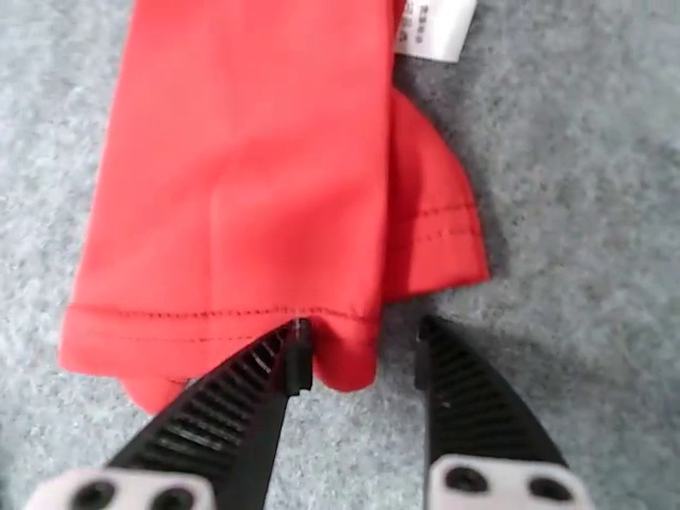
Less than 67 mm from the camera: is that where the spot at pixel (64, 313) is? no
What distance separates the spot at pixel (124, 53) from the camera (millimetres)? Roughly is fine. about 149 mm
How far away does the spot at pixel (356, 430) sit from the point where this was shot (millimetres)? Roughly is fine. about 128 mm
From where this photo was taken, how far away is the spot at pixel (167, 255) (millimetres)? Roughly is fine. about 143 mm
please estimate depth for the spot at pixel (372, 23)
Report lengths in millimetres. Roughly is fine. about 118 mm
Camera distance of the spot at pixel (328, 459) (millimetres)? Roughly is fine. about 131 mm
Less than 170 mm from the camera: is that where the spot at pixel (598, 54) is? yes
